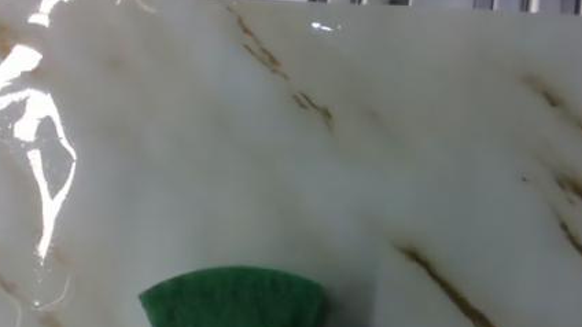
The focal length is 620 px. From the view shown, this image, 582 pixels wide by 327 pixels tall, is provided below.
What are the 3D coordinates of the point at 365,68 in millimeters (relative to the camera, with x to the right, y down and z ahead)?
(36, -46, 300)

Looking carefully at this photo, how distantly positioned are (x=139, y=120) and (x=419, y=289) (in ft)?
0.522

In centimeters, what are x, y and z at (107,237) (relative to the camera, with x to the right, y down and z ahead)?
(-9.0, 3.6, 30.7)

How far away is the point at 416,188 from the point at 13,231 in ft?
0.659

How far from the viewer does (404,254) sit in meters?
0.288

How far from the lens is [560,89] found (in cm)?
28.7

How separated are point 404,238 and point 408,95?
0.068 meters

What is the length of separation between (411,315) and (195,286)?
102mm

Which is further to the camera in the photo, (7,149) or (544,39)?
(7,149)

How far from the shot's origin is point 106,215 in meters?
0.308

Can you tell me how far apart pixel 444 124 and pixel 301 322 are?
0.115 m

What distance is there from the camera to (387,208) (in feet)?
0.955

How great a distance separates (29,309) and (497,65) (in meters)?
0.256

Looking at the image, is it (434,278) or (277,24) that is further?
(277,24)

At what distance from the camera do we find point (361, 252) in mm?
291

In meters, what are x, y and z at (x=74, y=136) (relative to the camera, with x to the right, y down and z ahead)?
(-0.109, -0.013, 0.315)

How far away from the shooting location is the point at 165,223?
304 millimetres

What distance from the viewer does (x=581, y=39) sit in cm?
28.9

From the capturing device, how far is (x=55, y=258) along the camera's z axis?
0.309 metres

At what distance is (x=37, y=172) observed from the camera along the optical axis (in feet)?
1.035

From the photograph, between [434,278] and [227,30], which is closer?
[434,278]
